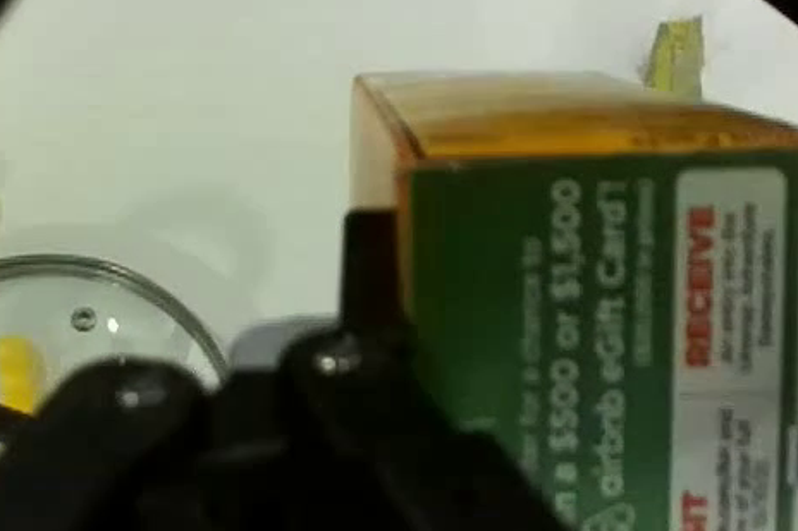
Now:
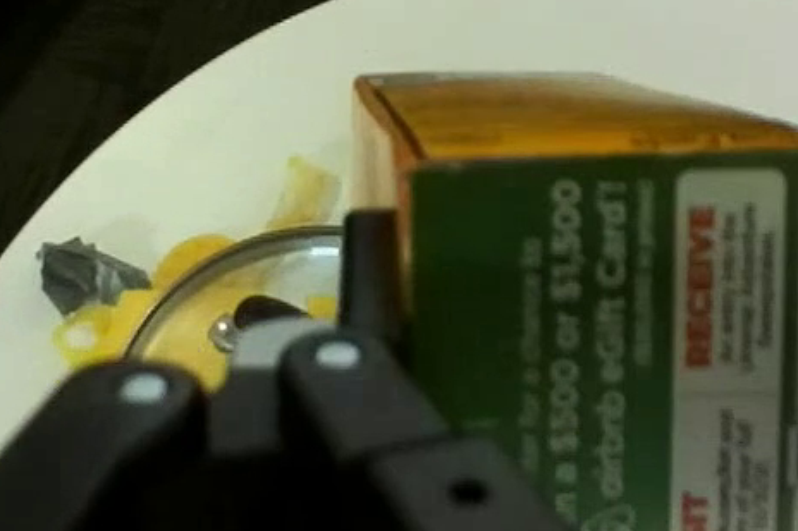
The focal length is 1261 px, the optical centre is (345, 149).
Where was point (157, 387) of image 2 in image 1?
on the gripper
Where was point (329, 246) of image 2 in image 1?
[3, 280]
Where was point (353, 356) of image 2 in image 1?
on the gripper
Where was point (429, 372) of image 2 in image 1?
on the gripper
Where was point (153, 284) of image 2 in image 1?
out of view
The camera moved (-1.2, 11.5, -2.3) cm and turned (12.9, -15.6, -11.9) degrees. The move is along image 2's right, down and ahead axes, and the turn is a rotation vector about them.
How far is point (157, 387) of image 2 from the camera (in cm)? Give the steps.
Match in image 1: it moves with the camera, so can't triangulate
Depth ~ 11.6 cm
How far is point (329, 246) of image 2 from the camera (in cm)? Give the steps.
Match in image 1: (3, 280)
Lens distortion: small
Corrected for the turn = (3, 280) rotated by (-12.9, 15.6, 11.9) degrees = (297, 528)
Parallax in y = 528 - 246 = 282 px
Pixels from centre = 528 - 149 = 379 px
Depth = (focal length * move down - pixels from centre * move ahead) / parallax = (1261 * 11.5 - 379 * (-2.3)) / 282 = (14501.5 - (-871.7)) / 282 = 15373.2 / 282 = 54.5 cm
